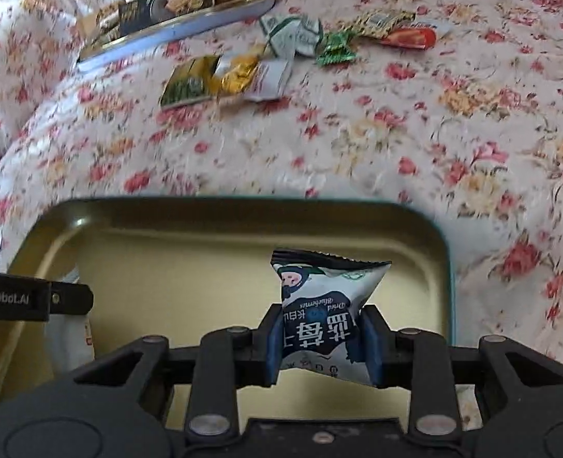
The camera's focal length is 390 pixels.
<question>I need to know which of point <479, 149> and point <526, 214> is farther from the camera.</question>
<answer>point <479, 149></answer>
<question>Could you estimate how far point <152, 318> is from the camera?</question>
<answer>23 centimetres</answer>
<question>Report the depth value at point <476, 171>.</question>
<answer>21 centimetres</answer>
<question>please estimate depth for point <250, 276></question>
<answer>23 centimetres</answer>
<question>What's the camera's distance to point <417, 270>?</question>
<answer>20 centimetres</answer>
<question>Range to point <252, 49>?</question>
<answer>34 centimetres</answer>
